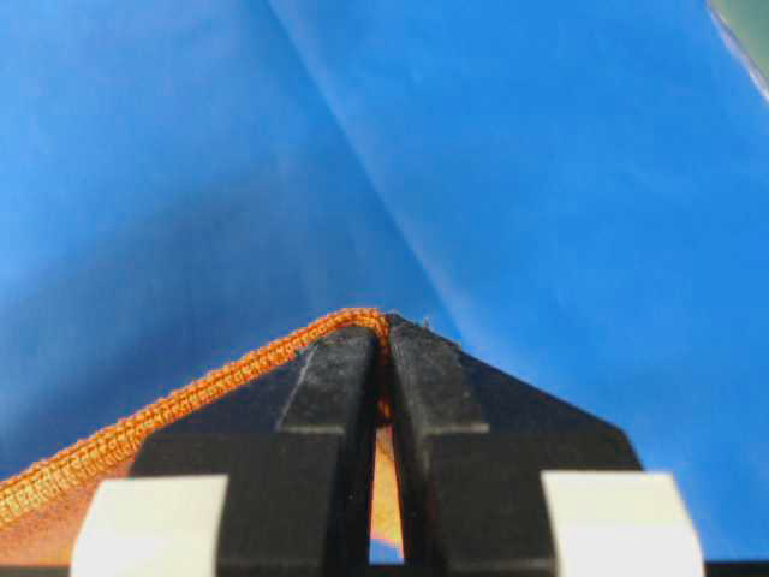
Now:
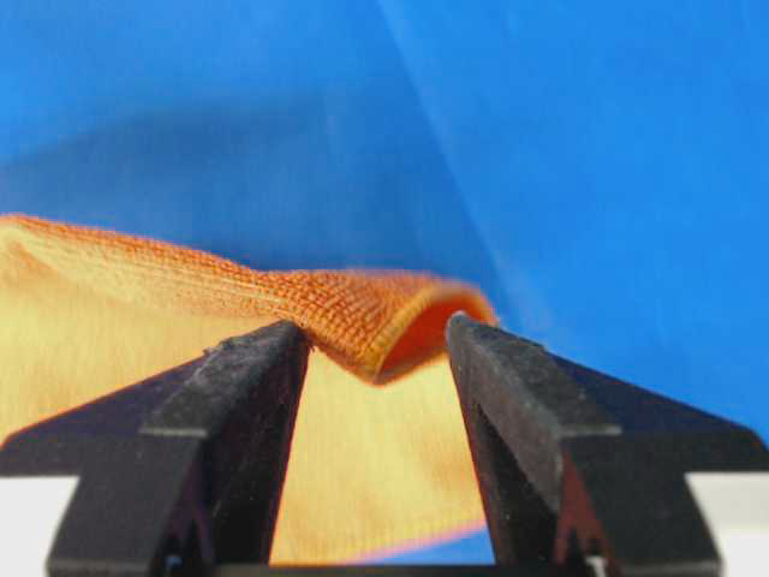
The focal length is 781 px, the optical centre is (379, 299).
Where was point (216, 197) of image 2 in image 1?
[153, 226]
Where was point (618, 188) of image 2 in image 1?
[468, 173]
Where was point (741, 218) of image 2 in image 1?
[570, 182]
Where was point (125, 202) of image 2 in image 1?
[82, 240]
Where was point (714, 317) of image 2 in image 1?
[558, 262]
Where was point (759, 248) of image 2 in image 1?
[588, 203]
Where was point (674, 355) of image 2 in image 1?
[530, 295]
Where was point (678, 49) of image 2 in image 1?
[503, 63]
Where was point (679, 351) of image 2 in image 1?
[533, 292]
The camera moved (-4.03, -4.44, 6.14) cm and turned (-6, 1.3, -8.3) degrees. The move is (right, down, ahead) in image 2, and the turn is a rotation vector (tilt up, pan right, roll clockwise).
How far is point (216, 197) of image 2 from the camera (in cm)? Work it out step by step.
In image 1: (153, 226)
Lens distortion: small
Corrected for the turn = (153, 226) rotated by (6, -1.3, 8.3) degrees = (149, 108)
Parallax in y = 108 − 197 = -89 px
Pixels from centre = 108 − 299 = -191 px
Depth = (focal length × move down − pixels from centre × move ahead) ÷ parallax = (781 × (-4.44) − (-191) × 6.14) ÷ (-89) = (-3467.64 − (-1172.74)) ÷ (-89) = -2294.9 ÷ (-89) = 25.8 cm
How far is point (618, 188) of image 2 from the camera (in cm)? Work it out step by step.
In image 1: (468, 173)
Lens distortion: small
Corrected for the turn = (468, 173) rotated by (6, -1.3, 8.3) degrees = (475, 101)
Parallax in x = 475 − 618 = -143 px
Pixels from centre = 475 − 379 = 96 px
Depth = (focal length × move right − pixels from centre × move ahead) ÷ parallax = (781 × (-4.03) − 96 × 6.14) ÷ (-143) = (-3147.43 − 589.44) ÷ (-143) = -3736.87 ÷ (-143) = 26.1 cm
